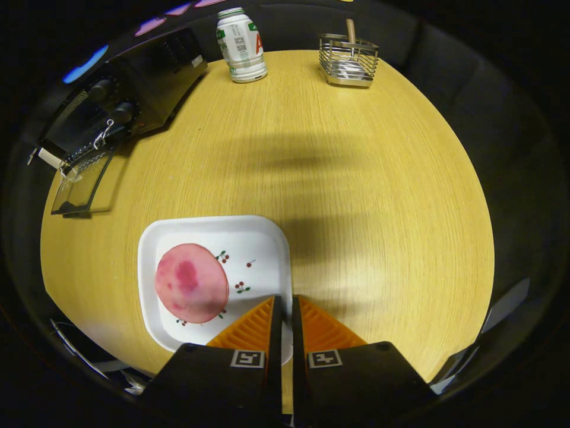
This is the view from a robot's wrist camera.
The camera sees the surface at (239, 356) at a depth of 0.060 metres.
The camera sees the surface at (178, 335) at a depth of 0.141 metres.
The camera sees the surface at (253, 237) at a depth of 0.171 metres.
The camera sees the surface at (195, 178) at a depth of 0.201 metres.
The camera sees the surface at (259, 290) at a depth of 0.155 metres.
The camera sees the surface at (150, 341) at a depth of 0.146 metres.
